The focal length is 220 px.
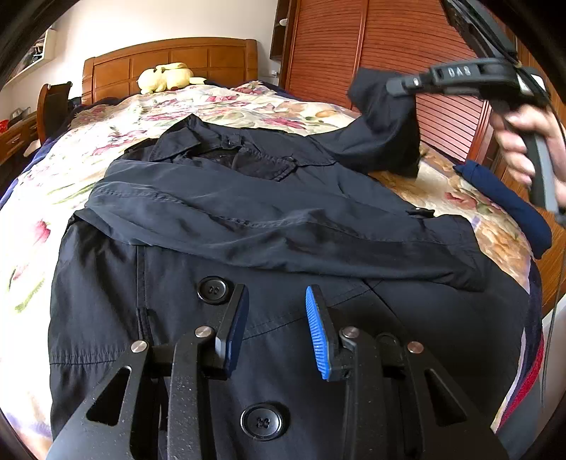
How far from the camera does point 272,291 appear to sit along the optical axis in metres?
0.15

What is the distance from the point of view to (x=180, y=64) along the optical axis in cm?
95.6

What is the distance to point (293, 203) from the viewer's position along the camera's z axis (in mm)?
239

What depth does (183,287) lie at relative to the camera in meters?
0.14

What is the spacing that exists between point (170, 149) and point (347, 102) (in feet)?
3.13

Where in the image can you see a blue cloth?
(506,202)

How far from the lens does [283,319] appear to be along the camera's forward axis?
13.4cm

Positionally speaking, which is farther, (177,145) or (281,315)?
(177,145)

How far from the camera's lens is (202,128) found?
15.90 inches

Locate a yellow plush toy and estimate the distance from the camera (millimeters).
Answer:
(166, 76), 937 millimeters

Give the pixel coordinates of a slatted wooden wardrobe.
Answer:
(354, 42)

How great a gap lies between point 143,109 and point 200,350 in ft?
3.87

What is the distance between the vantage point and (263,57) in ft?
4.42

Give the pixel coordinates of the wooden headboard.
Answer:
[170,57]

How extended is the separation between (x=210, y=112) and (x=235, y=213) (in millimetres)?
656

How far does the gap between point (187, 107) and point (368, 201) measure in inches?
36.95

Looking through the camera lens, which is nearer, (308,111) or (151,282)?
(151,282)

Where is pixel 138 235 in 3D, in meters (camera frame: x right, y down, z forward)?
(-0.125, -0.002, 0.170)

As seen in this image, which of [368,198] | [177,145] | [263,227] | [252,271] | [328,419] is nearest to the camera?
[328,419]

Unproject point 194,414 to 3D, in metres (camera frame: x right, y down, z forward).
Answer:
(-0.021, 0.045, 0.039)

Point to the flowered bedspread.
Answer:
(53, 170)

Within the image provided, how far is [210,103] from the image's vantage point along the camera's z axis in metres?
0.85

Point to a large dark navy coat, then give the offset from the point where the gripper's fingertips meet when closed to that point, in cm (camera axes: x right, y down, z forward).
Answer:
(248,219), offset (-2.8, -5.2, 8.2)
